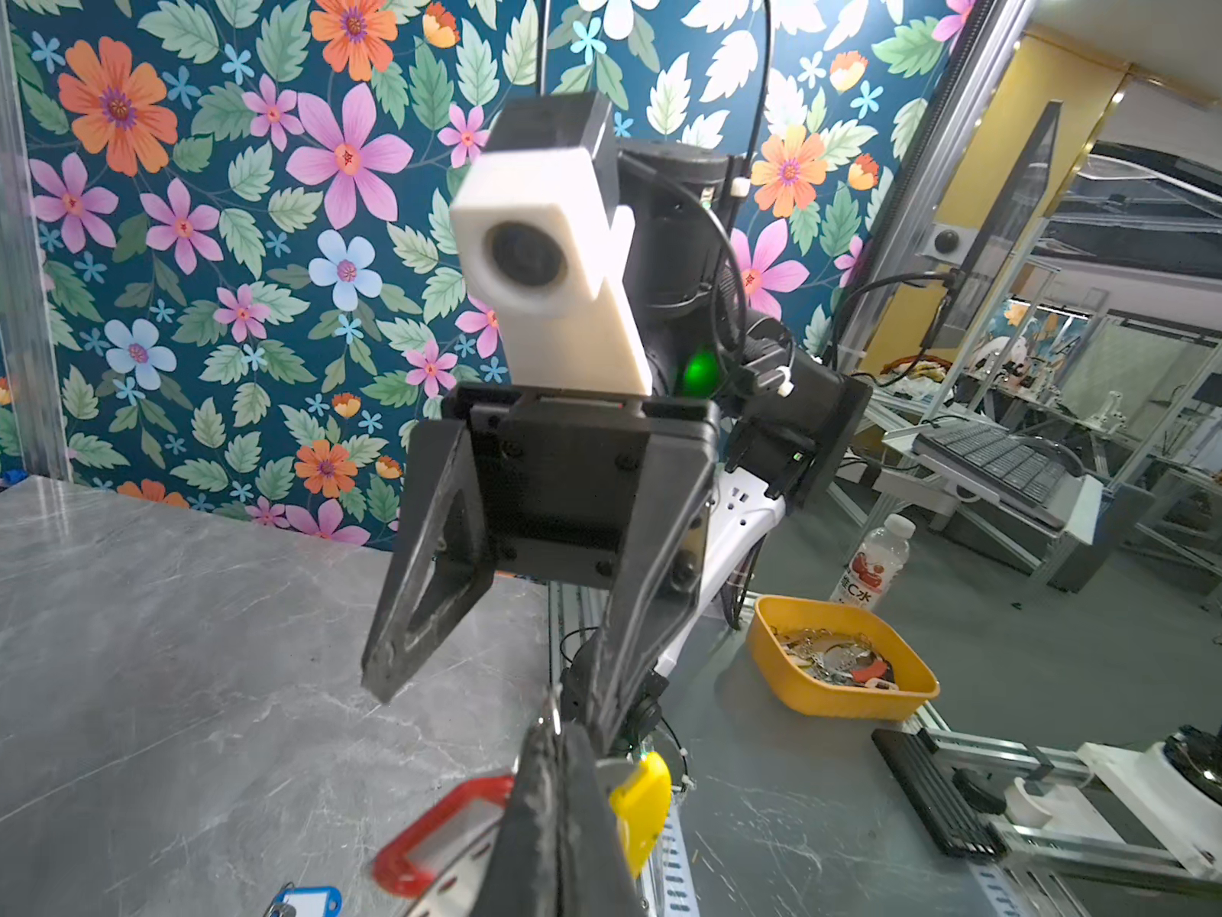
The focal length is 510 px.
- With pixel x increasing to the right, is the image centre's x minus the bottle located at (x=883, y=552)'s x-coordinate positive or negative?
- Negative
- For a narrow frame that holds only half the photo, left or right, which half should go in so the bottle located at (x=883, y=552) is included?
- Right
